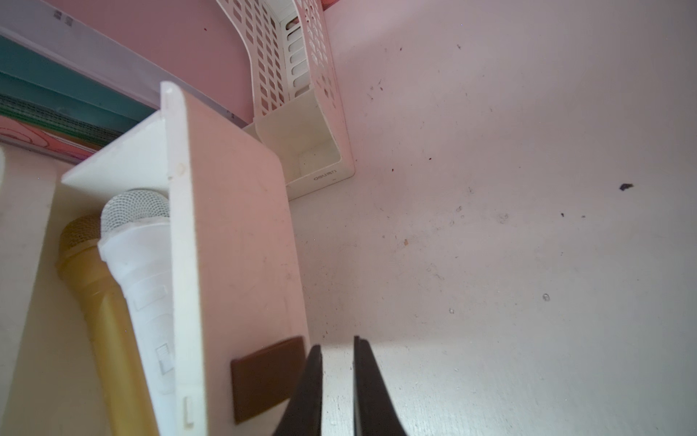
Prompt: the gold microphone near (83,271) less than 9 cm from the end effector fingertips
Response: No.

Prompt: the white microphone near (136,239) less than 10 cm from the end effector fingertips
Response: No.

